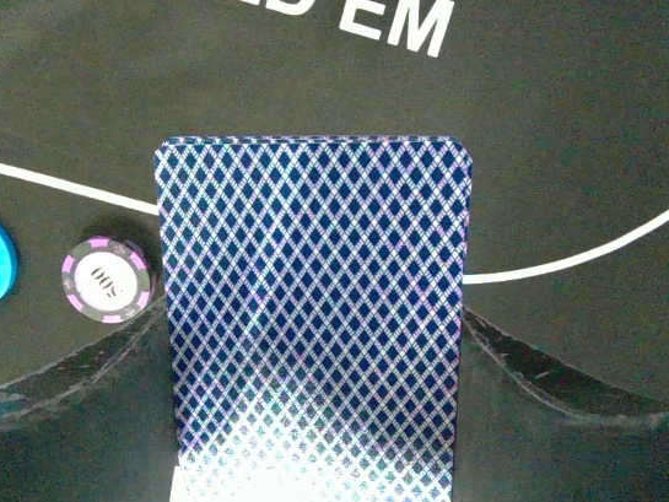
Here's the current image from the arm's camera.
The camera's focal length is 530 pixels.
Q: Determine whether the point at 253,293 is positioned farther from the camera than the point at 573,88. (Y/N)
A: N
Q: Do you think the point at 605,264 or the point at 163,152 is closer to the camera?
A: Going with the point at 163,152.
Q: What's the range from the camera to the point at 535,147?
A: About 226mm from the camera.
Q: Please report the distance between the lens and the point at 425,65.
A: Around 215mm.
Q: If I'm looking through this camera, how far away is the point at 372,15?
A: It's roughly 208mm from the lens.
